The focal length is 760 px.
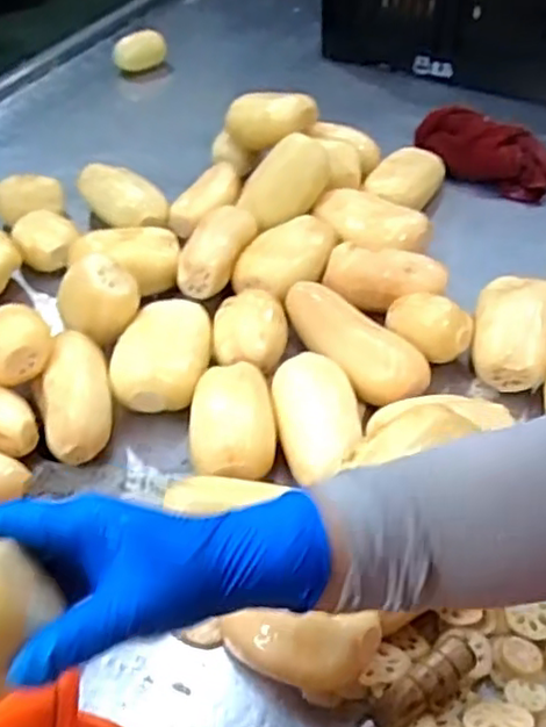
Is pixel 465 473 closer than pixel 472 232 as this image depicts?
Yes

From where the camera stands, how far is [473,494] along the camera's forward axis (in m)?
0.382

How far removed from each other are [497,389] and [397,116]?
60.4 centimetres

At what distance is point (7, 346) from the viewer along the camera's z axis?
0.673 m

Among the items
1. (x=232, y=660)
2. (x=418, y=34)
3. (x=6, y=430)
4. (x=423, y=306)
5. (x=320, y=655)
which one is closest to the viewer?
(x=320, y=655)

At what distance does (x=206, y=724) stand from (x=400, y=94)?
1.001 metres

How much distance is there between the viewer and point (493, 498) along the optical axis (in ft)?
1.247

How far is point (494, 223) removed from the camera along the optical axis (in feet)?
3.112

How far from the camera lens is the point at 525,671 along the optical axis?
0.526m

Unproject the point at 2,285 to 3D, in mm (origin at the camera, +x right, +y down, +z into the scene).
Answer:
(-304, -88, 863)

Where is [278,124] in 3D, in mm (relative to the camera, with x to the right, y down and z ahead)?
(6, -287, 940)

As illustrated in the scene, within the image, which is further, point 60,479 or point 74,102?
point 74,102

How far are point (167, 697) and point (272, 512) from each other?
0.238 m

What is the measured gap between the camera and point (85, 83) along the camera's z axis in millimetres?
1297

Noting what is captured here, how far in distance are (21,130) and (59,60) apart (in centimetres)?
19.9

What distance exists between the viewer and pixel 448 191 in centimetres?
96.3

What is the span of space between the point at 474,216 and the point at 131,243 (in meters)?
0.419

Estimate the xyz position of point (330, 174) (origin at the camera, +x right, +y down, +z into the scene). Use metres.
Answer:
(0.066, -0.217, 0.899)

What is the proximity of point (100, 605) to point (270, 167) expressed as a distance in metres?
0.634

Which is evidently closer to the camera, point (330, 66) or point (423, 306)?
point (423, 306)

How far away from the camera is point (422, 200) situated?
0.911 m

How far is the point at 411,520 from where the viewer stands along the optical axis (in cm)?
37.8

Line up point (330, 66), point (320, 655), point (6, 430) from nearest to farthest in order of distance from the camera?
point (320, 655), point (6, 430), point (330, 66)
